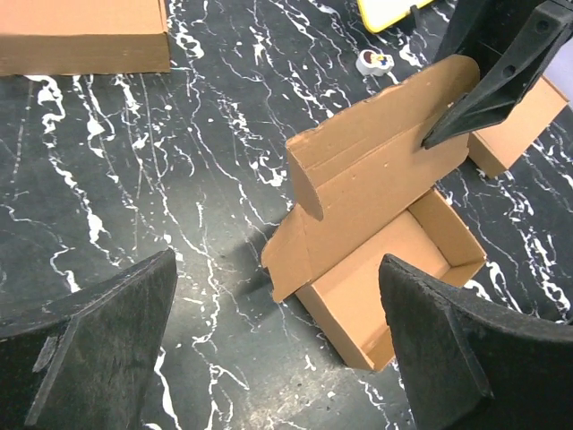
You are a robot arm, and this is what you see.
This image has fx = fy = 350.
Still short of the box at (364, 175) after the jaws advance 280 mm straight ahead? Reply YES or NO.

NO

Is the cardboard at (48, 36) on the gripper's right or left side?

With respect to the fingers, the cardboard at (48, 36) is located on the left.

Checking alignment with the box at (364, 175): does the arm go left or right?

Horizontally, the box at (364, 175) is offset from the gripper to the right.

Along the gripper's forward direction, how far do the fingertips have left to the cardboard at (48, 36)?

To be level with the cardboard at (48, 36), the gripper must still advance 26.7 cm.

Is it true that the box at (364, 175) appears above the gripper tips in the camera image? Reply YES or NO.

YES.

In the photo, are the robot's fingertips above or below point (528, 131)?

The robot's fingertips appear below point (528, 131) in the photo.

